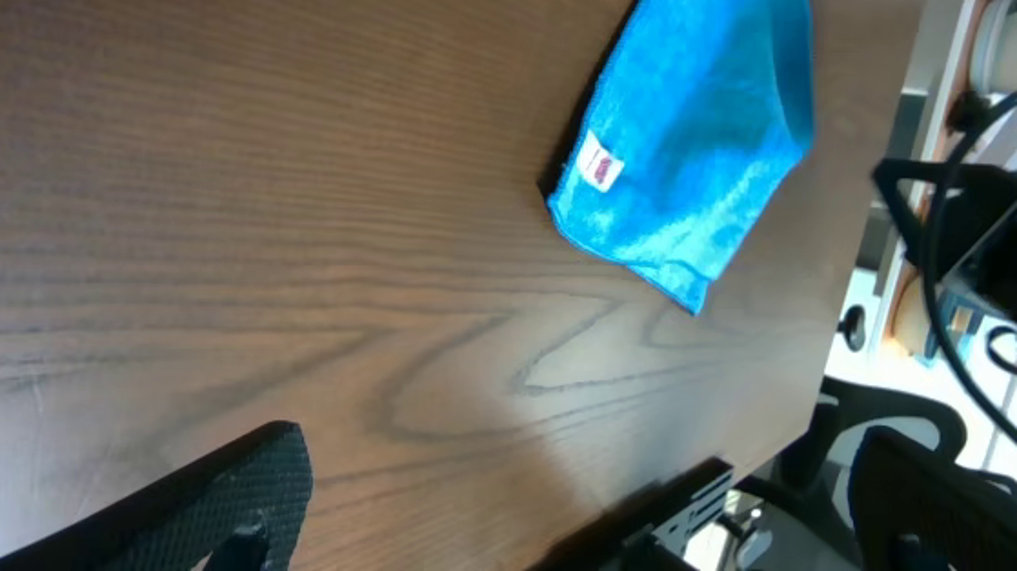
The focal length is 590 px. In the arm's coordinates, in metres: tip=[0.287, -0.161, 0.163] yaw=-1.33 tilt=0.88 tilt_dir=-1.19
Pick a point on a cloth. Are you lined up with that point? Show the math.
Cloth: pixel (697, 124)
Where the gripper would land if lowered straight down: (175, 228)
Gap right in the image ~ 0.307 m
Gap up in the image ~ 0.005 m
Image right, in the arm's axes = (cos(yaw), sin(yaw)) = (cos(-1.33), sin(-1.33)) = (0.238, -0.971)
Image up, in the arm's axes = (-sin(yaw), cos(yaw)) = (0.971, 0.238)
Move = gap right * image right + gap up * image up = 0.307 * (0.238, -0.971) + 0.005 * (0.971, 0.238) = (0.078, -0.297) m
Goal = tip + move = (0.287, -0.161) + (0.078, -0.297) = (0.365, -0.458) m
Length of the move = sqrt(0.078**2 + (-0.297)**2) = 0.307 m
Lined up (within 0.02 m)? 0.307 >= 0.02, so no
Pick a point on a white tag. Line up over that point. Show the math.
White tag: pixel (599, 168)
Where the gripper would land if lowered straight down: (175, 228)
Gap right in the image ~ 0.213 m
Gap up in the image ~ -0.011 m, ignoring height (the point only appears above the landing spot because of the viewpoint)
Image right, in the arm's axes = (cos(yaw), sin(yaw)) = (cos(-1.33), sin(-1.33)) = (0.238, -0.971)
Image up, in the arm's axes = (-sin(yaw), cos(yaw)) = (0.971, 0.238)
Move = gap right * image right + gap up * image up = 0.213 * (0.238, -0.971) + (-0.011) * (0.971, 0.238) = (0.040, -0.209) m
Goal = tip + move = (0.287, -0.161) + (0.040, -0.209) = (0.327, -0.370) m
Length of the move = sqrt(0.040**2 + (-0.209)**2) = 0.213 m
Already lined up (within 0.02 m)? 0.213 >= 0.02, so no
